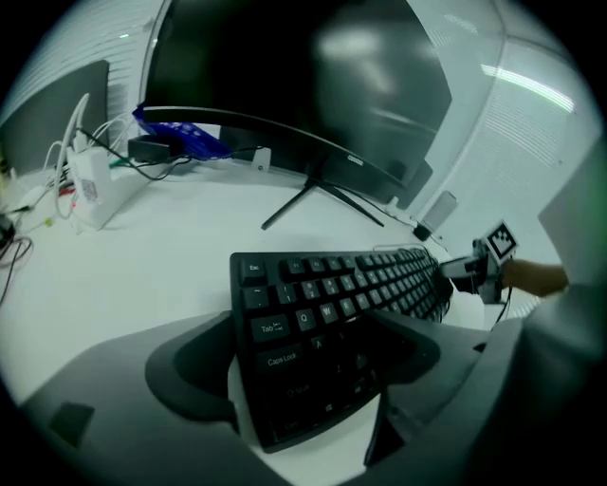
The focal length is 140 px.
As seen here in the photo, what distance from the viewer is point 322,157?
0.28m

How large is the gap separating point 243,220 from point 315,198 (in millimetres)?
177

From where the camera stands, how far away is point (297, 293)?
0.333 feet

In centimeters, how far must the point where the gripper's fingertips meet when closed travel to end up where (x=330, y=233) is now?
15.1

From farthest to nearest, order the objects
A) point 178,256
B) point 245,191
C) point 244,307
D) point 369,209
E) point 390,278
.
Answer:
1. point 369,209
2. point 245,191
3. point 390,278
4. point 178,256
5. point 244,307

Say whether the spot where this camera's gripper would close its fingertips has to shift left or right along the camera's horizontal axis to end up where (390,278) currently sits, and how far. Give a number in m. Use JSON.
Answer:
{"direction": "right", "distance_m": 0.086}

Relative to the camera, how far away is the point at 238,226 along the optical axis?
173mm

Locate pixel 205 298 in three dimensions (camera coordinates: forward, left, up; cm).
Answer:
(10.4, 8.3, -4.7)

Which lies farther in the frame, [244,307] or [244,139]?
[244,139]

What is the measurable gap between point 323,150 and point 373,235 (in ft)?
0.67

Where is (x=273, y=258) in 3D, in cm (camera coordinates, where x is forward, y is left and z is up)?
(11.2, 2.3, -1.3)

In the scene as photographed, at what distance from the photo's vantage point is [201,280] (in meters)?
0.11

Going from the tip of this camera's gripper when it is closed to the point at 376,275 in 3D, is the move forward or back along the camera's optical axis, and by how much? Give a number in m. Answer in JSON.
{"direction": "forward", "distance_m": 0.025}

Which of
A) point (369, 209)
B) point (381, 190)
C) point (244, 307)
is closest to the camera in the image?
point (244, 307)

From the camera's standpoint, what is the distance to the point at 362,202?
0.43m

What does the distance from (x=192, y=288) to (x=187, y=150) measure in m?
0.23

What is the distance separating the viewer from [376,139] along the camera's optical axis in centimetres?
21.3

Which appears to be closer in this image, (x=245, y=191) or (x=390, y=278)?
(x=390, y=278)

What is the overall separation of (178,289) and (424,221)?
0.65m

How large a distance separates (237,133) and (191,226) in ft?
0.76

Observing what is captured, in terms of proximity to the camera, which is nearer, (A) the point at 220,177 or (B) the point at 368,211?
(A) the point at 220,177

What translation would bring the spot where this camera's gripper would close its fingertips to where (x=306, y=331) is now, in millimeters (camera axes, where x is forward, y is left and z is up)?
(-21, 5, -8)

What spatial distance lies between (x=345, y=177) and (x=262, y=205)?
0.990 ft

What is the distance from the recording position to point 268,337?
0.257 feet

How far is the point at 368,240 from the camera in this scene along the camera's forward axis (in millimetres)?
273

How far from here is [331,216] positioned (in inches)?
10.93

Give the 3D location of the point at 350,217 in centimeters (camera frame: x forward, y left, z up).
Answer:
(31.0, -10.6, 5.6)
